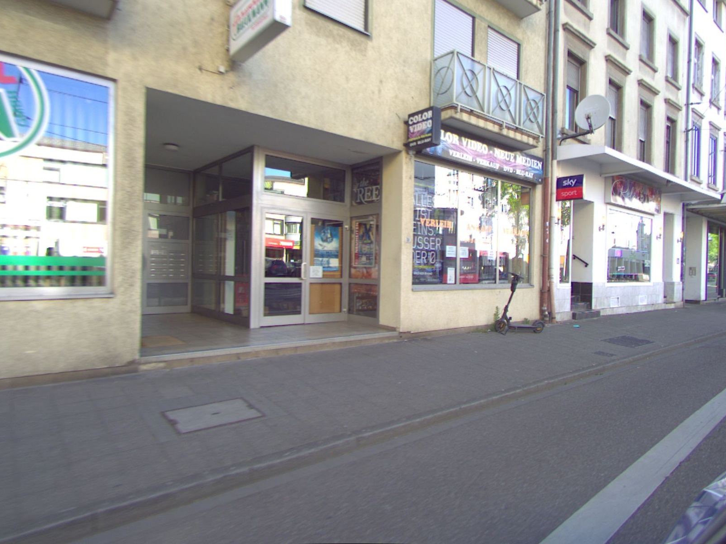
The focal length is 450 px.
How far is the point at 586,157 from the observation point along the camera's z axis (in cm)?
1199

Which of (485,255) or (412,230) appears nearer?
(412,230)

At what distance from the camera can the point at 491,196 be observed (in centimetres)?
1012

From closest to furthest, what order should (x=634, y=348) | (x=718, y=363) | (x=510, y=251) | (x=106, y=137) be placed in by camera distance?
(x=106, y=137), (x=718, y=363), (x=634, y=348), (x=510, y=251)

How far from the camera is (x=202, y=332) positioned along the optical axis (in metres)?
7.05

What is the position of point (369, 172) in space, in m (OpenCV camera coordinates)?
(0.11, -1.83, 8.61)

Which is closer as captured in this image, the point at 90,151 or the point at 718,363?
the point at 90,151

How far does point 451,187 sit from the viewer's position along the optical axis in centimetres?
928

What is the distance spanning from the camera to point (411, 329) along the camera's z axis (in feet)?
26.1

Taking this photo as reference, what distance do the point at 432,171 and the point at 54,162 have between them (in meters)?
6.66

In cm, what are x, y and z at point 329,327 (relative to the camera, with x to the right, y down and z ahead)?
(-59, 94, 792)

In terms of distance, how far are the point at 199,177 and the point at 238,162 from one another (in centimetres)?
146

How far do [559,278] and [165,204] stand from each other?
935cm

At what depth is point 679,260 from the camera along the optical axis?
55.5 ft

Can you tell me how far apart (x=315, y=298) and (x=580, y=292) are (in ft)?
26.9

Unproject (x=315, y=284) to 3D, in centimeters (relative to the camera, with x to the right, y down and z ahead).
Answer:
(-90, 22, 852)

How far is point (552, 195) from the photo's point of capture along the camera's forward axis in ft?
36.0

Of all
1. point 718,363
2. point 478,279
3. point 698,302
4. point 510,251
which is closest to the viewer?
point 718,363

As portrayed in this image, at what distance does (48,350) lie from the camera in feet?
15.1

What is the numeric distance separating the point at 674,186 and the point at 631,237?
6.88 ft

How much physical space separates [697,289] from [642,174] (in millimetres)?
8069

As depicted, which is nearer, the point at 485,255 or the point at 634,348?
the point at 634,348

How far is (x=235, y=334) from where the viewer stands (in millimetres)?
6902
